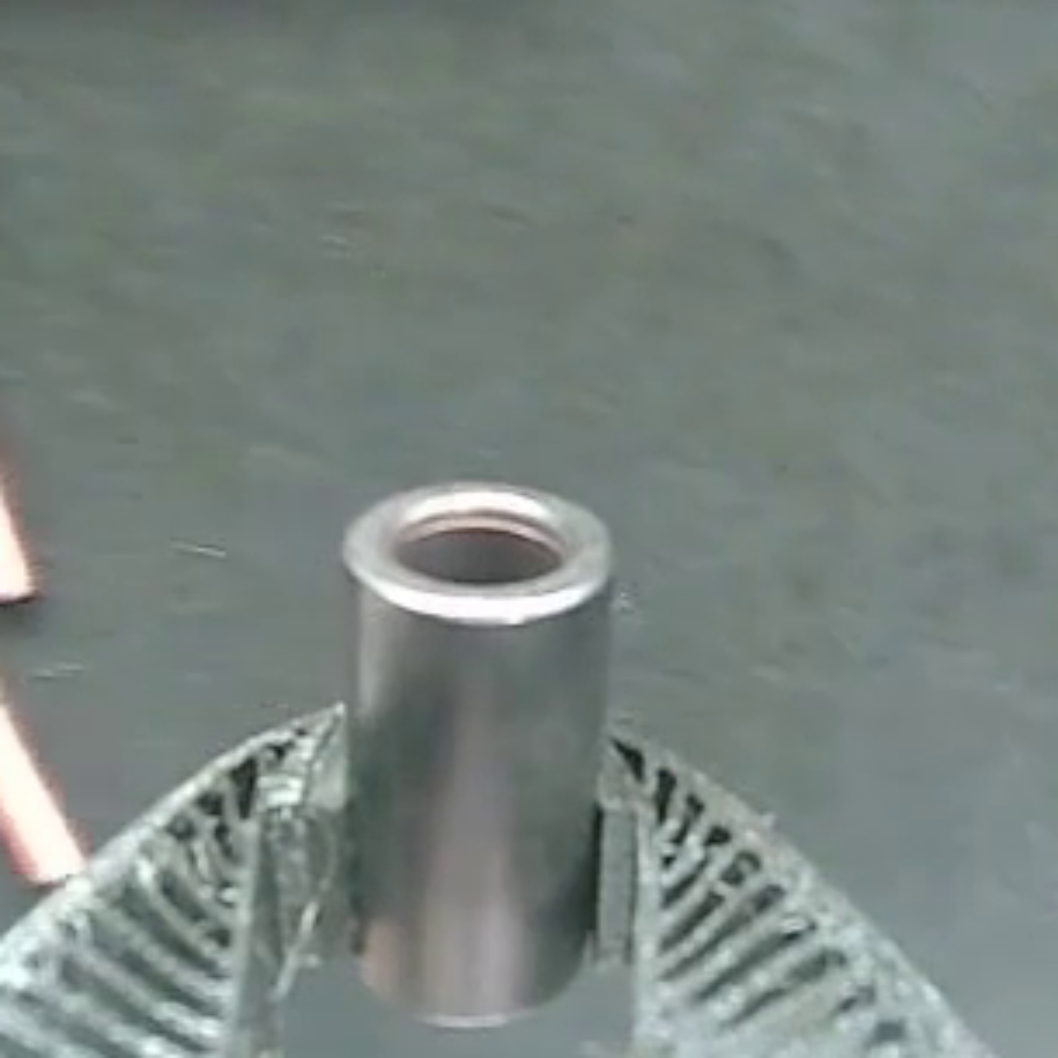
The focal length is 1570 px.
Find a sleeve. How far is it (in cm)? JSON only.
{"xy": [480, 650], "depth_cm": 10.9}
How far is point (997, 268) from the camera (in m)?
0.26
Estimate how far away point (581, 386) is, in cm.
26.1
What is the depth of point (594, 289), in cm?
26.2
